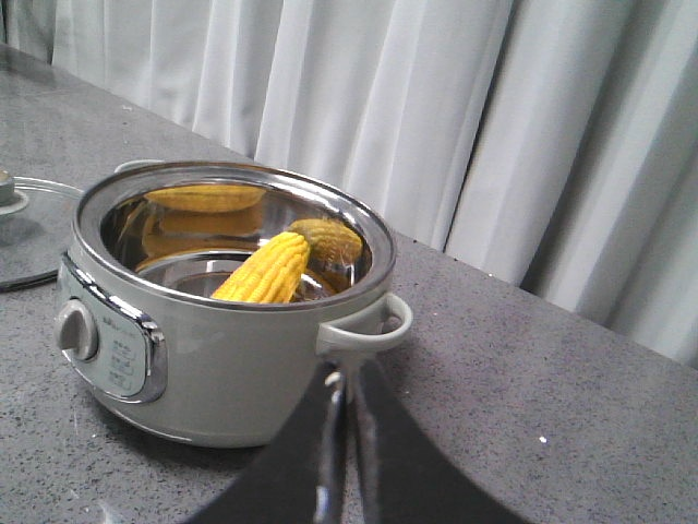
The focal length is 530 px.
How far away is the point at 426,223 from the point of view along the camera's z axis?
743 mm

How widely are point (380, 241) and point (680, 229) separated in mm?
386

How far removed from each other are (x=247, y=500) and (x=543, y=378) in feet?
1.71

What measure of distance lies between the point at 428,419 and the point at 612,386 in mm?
220

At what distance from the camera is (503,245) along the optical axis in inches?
27.28

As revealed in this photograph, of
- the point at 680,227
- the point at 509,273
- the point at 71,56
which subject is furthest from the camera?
the point at 71,56

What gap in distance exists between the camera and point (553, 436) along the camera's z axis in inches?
18.26

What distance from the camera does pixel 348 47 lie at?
763mm

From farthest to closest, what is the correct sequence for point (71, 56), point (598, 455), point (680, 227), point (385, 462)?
point (71, 56) → point (680, 227) → point (598, 455) → point (385, 462)

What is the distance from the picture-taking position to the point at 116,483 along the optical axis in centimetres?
34.1

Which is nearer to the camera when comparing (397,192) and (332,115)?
(397,192)

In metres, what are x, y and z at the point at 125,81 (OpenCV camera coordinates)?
(-0.447, -0.333, 1.058)

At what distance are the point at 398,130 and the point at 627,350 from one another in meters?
0.39

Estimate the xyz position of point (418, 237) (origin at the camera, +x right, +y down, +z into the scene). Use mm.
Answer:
(92, -19, 758)

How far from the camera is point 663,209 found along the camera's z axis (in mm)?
611

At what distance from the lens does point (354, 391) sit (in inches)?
3.67

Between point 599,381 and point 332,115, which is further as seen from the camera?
point 332,115

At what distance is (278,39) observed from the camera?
0.81 m

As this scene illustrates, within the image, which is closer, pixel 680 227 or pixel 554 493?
pixel 554 493

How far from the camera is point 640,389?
553 mm

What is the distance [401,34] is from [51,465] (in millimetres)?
599

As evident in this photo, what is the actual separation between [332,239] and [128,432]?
0.22m

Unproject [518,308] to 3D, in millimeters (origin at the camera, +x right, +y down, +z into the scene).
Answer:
(199, 70, 646)
